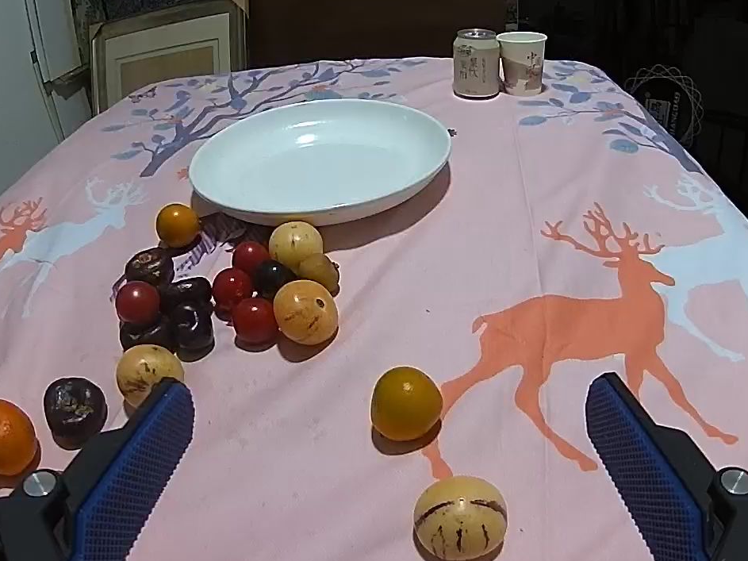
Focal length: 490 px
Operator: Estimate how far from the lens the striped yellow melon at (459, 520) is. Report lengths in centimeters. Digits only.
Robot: 17.8
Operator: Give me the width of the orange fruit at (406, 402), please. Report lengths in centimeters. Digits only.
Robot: 3.6
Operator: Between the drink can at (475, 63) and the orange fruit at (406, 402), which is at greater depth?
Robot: drink can
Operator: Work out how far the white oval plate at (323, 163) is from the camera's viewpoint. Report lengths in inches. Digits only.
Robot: 19.8
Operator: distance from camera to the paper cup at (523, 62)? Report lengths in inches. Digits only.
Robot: 24.9
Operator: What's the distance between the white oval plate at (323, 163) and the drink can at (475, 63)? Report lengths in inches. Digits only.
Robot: 10.9
